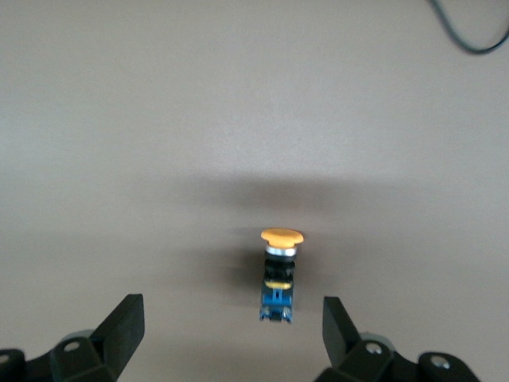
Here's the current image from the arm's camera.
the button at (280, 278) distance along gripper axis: 4.1 in
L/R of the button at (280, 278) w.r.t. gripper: Right
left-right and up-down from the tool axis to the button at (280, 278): Right 1.3 in, down 1.1 in
